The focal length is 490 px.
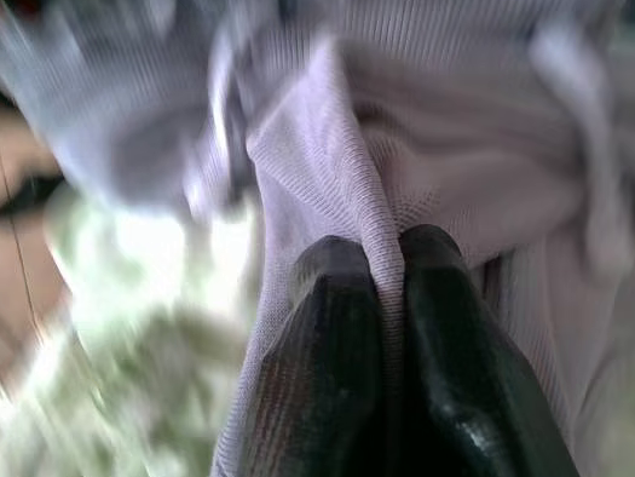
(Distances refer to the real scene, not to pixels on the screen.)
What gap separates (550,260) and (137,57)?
119mm

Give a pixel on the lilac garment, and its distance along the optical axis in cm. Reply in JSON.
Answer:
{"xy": [439, 177], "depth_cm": 9.5}

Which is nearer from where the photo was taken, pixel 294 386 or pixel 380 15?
pixel 294 386

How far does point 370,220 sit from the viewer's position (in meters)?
0.076

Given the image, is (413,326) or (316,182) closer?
(413,326)

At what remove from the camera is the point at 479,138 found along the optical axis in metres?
0.112

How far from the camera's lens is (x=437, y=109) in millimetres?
111

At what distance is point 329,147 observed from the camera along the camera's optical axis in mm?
87

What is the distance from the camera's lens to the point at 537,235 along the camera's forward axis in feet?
0.348

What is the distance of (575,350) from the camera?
0.354 ft

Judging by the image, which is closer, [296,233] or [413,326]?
[413,326]

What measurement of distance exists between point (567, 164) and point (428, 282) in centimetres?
6.8

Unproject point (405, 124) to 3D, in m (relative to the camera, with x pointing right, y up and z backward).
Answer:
(0.019, 0.025, -0.105)

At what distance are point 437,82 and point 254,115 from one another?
4.8cm

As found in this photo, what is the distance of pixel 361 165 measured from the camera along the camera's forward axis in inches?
3.13

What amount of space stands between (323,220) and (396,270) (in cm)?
2.0

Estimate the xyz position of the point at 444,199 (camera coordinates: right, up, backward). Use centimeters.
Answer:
(2.5, 0.8, -9.4)

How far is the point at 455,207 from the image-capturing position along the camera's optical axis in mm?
96
